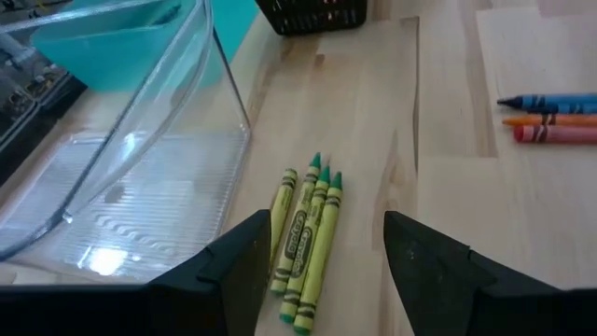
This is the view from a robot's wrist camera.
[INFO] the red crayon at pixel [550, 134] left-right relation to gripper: right
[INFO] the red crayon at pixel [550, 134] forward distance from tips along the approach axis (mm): 68
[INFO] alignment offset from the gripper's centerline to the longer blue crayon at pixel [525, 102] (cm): right 13, up 3
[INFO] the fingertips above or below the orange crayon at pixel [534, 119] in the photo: below
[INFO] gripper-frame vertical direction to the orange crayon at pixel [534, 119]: up
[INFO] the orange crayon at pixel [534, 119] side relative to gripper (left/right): right
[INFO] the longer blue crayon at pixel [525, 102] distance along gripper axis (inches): 4
